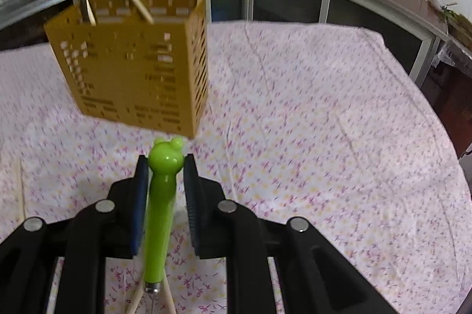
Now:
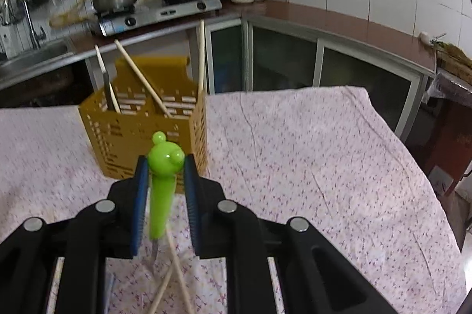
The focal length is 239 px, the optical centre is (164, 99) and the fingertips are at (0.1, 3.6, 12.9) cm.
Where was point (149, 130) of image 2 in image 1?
[131, 45]
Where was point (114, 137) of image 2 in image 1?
[88, 59]
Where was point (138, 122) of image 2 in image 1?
[118, 34]
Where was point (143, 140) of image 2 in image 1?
[124, 60]
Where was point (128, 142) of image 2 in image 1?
[106, 65]
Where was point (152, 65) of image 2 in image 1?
out of view
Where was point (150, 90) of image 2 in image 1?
[134, 1]
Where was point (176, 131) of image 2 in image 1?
[167, 42]
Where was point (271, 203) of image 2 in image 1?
[290, 149]
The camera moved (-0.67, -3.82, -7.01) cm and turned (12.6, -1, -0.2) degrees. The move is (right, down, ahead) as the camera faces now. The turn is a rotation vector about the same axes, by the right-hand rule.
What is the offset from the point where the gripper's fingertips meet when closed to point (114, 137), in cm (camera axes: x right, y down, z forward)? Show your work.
Same point in image 1: (88, 59)
Lens distortion: too large to triangulate
Estimated depth ≈ 29.9 cm
Right of the camera ≈ -6.4 cm
Down from the camera ≈ 4.8 cm
Offset = (right, down, depth) − fingertips = (-6.4, 4.8, 29.9) − (0.1, 3.6, 12.9) = (-6.5, 1.2, 17.0) cm
Between the fingers? no
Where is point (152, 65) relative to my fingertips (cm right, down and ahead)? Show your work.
Same point in image 1: out of view, so can't triangulate
Estimated depth ≈ 31.7 cm
Right of the camera = (x − centre x) × depth / focal length = (152 − 164) × 31.7 / 239 = -1.6 cm
Down from the camera = (y − centre y) × depth / focal length = (65 − 99) × 31.7 / 239 = -4.5 cm
Offset = (right, down, depth) − fingertips = (-1.6, -4.5, 31.7) − (0.1, 3.6, 12.9) = (-1.7, -8.1, 18.8) cm
Between the fingers? no
